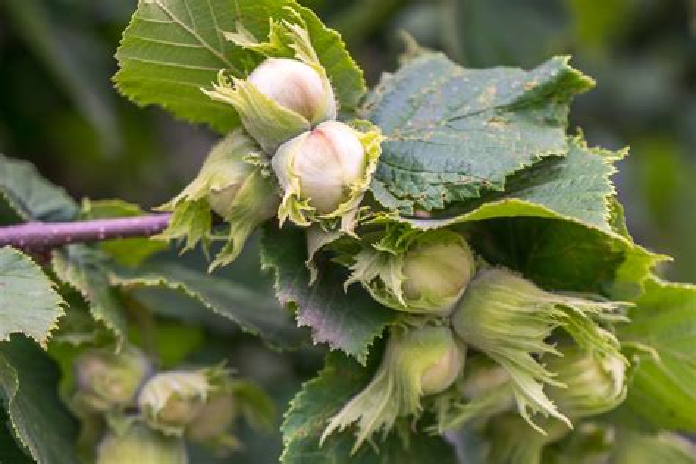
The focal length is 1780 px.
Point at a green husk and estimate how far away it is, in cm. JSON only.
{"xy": [527, 332], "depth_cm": 34.4}
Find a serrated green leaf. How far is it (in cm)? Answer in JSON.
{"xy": [558, 225], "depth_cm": 36.1}
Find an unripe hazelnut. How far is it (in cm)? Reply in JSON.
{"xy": [322, 165], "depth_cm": 33.5}
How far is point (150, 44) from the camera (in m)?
0.356
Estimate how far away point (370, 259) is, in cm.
34.2
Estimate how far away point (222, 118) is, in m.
0.375
